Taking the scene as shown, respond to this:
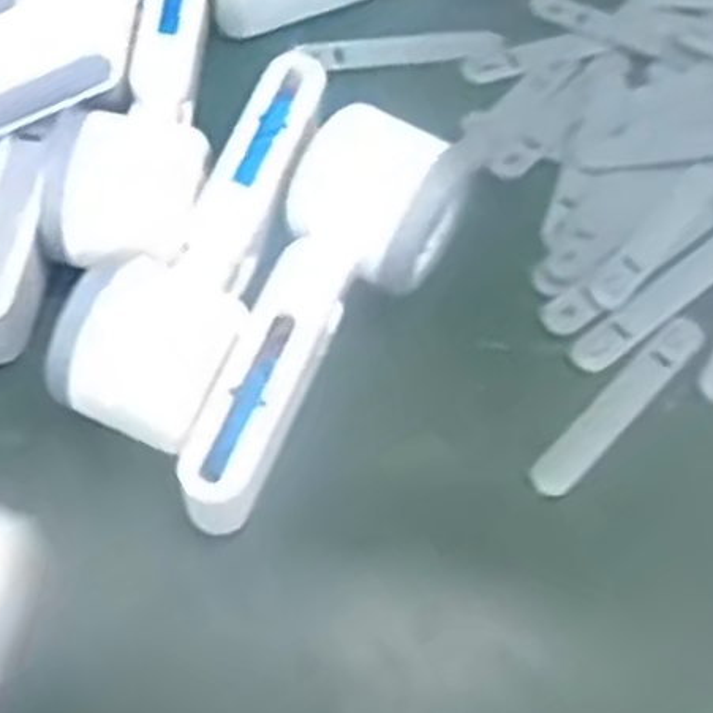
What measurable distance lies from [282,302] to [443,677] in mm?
136

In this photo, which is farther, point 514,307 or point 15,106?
point 514,307

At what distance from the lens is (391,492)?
1.333 feet

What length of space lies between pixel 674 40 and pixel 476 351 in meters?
0.177

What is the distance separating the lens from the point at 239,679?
39.4cm

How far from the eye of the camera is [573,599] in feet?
1.320

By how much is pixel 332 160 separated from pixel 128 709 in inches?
8.23

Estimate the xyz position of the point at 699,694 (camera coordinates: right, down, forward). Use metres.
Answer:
(0.110, 0.110, 0.394)

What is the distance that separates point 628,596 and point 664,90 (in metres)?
0.218

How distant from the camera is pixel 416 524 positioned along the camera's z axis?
1.325ft

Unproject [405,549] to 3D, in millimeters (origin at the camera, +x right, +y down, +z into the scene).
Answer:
(16, 66, 400)

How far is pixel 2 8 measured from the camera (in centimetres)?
43.9

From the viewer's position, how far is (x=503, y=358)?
1.446 ft

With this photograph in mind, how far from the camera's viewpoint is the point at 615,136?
1.607 ft

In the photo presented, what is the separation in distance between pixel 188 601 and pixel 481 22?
0.942 feet

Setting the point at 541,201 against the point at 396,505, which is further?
the point at 541,201

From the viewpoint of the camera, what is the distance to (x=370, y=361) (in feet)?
1.394

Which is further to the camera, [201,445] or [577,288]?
[577,288]

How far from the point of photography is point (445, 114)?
0.494m

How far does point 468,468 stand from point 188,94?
18.3 cm

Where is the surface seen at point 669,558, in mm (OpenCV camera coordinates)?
(106, 69, 414)
